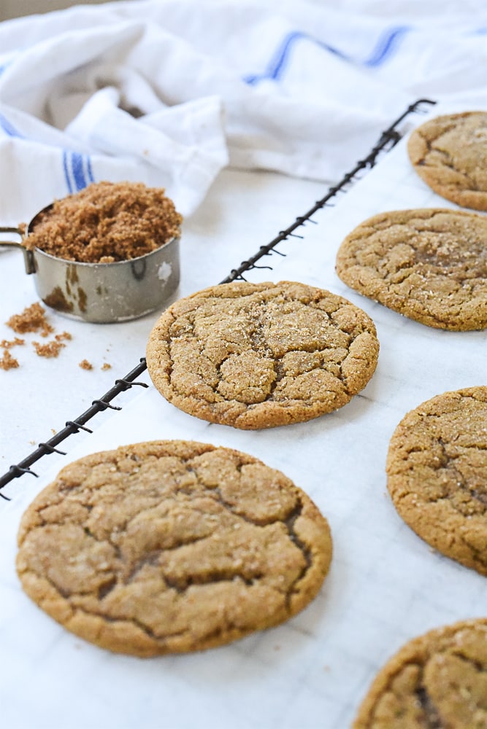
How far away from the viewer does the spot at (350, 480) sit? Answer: 14.3 in
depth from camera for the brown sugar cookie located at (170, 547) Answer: 13.3 in
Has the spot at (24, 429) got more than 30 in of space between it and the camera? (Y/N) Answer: N
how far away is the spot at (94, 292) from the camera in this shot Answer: 18.2 in
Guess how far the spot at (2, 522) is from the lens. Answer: 13.7 in
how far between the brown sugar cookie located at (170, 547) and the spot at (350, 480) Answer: 2.4 in
